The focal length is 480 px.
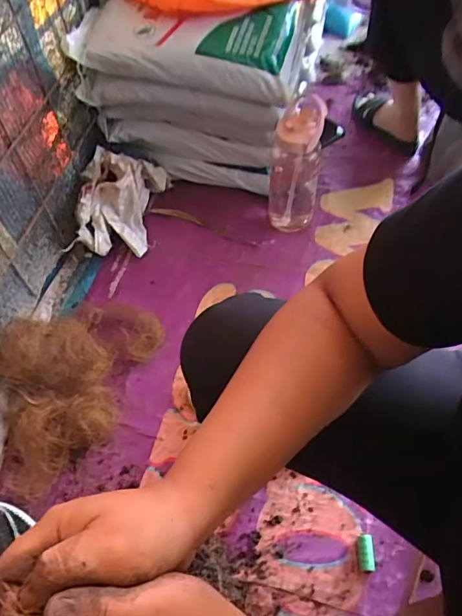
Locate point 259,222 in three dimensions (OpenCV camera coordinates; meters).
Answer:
(0.072, -0.214, 1.195)

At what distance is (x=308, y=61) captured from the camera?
4.071ft

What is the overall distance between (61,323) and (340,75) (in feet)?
3.774

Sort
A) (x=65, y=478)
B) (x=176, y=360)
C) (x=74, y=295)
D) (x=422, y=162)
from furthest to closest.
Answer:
(x=422, y=162) → (x=74, y=295) → (x=176, y=360) → (x=65, y=478)

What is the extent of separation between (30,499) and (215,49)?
0.911 m

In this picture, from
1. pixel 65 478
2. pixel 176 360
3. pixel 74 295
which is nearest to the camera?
pixel 65 478

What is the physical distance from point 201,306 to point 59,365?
0.344 meters

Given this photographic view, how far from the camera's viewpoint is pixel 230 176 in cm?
121.8

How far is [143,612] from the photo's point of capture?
0.237 meters

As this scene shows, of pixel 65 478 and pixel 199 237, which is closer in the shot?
pixel 65 478

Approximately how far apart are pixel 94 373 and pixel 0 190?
38.3 cm

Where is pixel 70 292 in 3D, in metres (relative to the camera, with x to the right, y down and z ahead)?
(-0.370, -0.036, 1.101)

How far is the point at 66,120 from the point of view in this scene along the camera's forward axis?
1080 mm

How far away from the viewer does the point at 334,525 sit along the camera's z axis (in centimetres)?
80.3

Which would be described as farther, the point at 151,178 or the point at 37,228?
the point at 151,178

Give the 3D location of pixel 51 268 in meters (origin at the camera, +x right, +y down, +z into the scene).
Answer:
(-0.412, -0.090, 1.098)

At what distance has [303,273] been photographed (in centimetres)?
113.5

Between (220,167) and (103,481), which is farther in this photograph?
(220,167)

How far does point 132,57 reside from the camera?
96.5cm

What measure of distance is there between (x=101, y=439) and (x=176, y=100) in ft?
2.379

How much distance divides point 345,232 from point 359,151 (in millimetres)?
277

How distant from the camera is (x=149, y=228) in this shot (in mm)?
1160

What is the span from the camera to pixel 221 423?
12.63 inches
